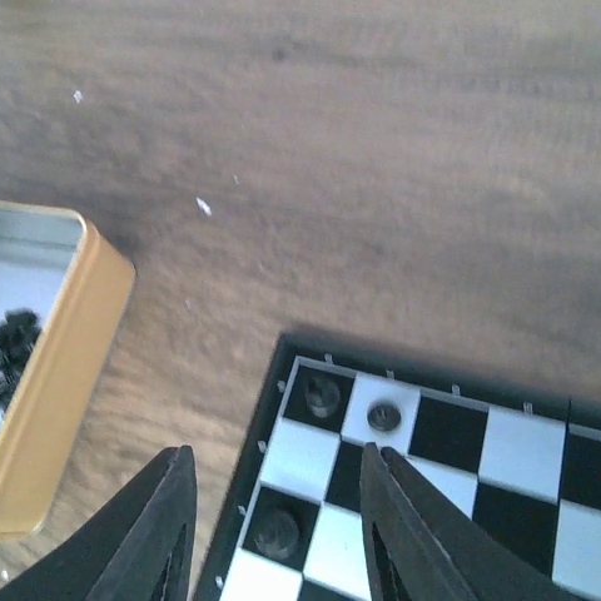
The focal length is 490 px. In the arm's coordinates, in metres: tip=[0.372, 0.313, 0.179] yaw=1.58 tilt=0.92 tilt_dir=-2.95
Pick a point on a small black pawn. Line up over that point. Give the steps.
Small black pawn: pixel (323, 395)
Spot straight below the gripper: (350, 515)
Error right in the image ~ -0.009 m
Error up in the image ~ 0.056 m
Image right, in the arm's axes = (cos(yaw), sin(yaw)) = (cos(1.58), sin(1.58)) = (-0.009, 1.000)
Image up, in the arm's axes = (-sin(yaw), cos(yaw)) = (-1.000, -0.009)
Move = error right * image right + error up * image up = -0.009 * (-0.009, 1.000) + 0.056 * (-1.000, -0.009) = (-0.056, -0.010) m
Goal = tip + move = (0.372, 0.313) + (-0.056, -0.010) = (0.316, 0.303) m
Length of the move = sqrt((-0.056)**2 + (-0.010)**2) = 0.057 m
Lined up to begin with (within 0.02 m)? 0.057 >= 0.02, so no
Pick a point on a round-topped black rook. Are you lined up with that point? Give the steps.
Round-topped black rook: pixel (276, 539)
Spot straight below the gripper: (350, 515)
Error right in the image ~ -0.034 m
Error up in the image ~ -0.010 m
Image right, in the arm's axes = (cos(yaw), sin(yaw)) = (cos(1.58), sin(1.58)) = (-0.009, 1.000)
Image up, in the arm's axes = (-sin(yaw), cos(yaw)) = (-1.000, -0.009)
Move = error right * image right + error up * image up = -0.034 * (-0.009, 1.000) + (-0.010) * (-1.000, -0.009) = (0.010, -0.034) m
Goal = tip + move = (0.372, 0.313) + (0.010, -0.034) = (0.382, 0.279) m
Length of the move = sqrt(0.010**2 + (-0.034)**2) = 0.035 m
Lined up (within 0.02 m)? 0.035 >= 0.02, so no
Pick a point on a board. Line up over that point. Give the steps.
Board: pixel (565, 476)
Spot straight below the gripper: (350, 515)
Error right in the image ~ 0.093 m
Error up in the image ~ 0.015 m
Image right, in the arm's axes = (cos(yaw), sin(yaw)) = (cos(1.58), sin(1.58)) = (-0.009, 1.000)
Image up, in the arm's axes = (-sin(yaw), cos(yaw)) = (-1.000, -0.009)
Move = error right * image right + error up * image up = 0.093 * (-0.009, 1.000) + 0.015 * (-1.000, -0.009) = (-0.016, 0.093) m
Goal = tip + move = (0.372, 0.313) + (-0.016, 0.093) = (0.356, 0.406) m
Length of the move = sqrt((-0.016)**2 + 0.093**2) = 0.094 m
Lined up to begin with (within 0.02 m)? 0.094 >= 0.02, so no
